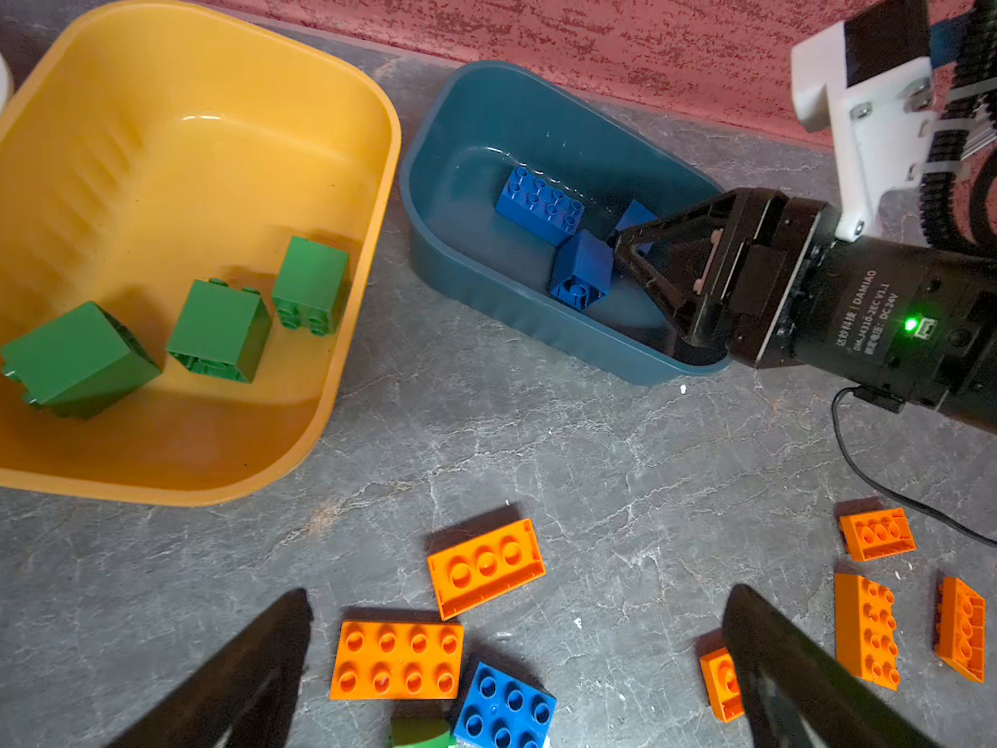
Poking the orange brick near column 868, row 650 so it drifts away from the chunky green lego near column 224, row 323: left or right side, as the camera sees it?
Answer: Left
If you listed the objects in the order a Hebrew reader scans a line, which comes last, the orange brick near column 868, row 650 or the chunky green lego near column 224, row 323?
Answer: The chunky green lego
